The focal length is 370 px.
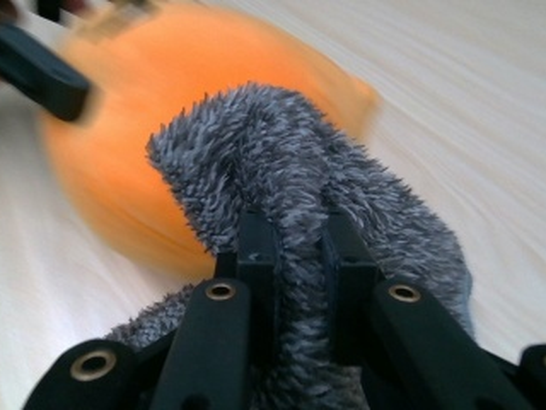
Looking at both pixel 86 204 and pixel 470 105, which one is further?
pixel 470 105

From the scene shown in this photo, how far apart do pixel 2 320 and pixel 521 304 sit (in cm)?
23.8

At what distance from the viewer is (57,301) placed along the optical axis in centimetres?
17.1

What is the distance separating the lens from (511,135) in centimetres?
24.0

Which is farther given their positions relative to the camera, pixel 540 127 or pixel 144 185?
pixel 540 127

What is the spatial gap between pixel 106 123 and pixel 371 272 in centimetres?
10.7

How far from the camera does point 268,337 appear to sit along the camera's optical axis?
7.5cm

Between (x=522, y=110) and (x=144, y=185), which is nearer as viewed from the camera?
(x=144, y=185)

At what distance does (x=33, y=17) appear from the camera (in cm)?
33.9

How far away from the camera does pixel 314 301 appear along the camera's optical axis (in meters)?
0.083

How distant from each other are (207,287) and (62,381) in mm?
28

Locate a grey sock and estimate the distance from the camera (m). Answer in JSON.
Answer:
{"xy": [277, 161], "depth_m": 0.101}

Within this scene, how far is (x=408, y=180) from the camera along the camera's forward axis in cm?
21.7

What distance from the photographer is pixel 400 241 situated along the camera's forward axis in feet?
0.353

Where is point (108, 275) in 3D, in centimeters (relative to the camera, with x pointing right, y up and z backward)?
(-8.2, -3.5, -18.0)

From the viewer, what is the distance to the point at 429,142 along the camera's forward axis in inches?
9.29

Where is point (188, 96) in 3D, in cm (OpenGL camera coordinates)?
(-2.8, 3.6, -12.3)
